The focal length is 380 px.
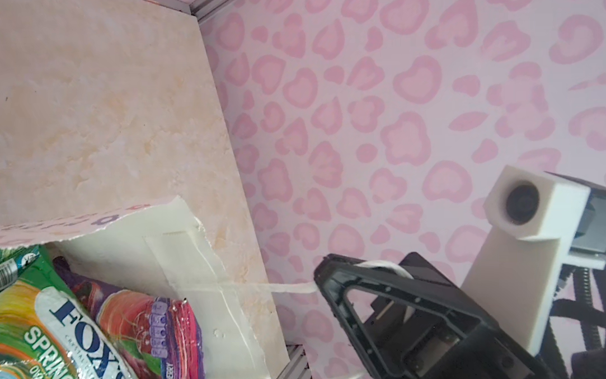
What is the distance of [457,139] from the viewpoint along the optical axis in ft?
2.287

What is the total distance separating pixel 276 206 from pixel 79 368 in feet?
2.091

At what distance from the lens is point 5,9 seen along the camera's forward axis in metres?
0.387

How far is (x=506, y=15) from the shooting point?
0.647 metres

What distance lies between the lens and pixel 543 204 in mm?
211

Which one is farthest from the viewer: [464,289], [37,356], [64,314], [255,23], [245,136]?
[245,136]

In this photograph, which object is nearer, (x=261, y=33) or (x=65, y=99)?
(x=65, y=99)

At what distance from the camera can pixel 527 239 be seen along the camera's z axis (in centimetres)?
21.8

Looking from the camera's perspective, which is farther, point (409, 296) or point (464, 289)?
point (464, 289)

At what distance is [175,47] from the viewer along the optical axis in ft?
2.200

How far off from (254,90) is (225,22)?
15.1 centimetres

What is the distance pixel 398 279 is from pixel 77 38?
1.666 ft

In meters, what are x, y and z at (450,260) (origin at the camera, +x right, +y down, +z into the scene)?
(0.246, 0.119, 0.734)

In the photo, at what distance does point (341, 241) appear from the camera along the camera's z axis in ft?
2.622

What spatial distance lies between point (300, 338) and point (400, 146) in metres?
0.447

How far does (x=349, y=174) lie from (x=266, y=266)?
0.912 ft

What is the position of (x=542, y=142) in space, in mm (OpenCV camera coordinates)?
(343, -63, 662)

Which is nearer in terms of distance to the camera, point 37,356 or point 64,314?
point 37,356

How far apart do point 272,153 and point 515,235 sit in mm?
630

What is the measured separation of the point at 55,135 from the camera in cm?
41.3

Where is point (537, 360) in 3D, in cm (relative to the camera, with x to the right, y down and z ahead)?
(10.7, 7.7, 20.7)

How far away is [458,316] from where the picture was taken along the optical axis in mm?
214

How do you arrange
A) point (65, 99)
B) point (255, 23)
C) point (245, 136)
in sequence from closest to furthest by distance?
point (65, 99) < point (255, 23) < point (245, 136)
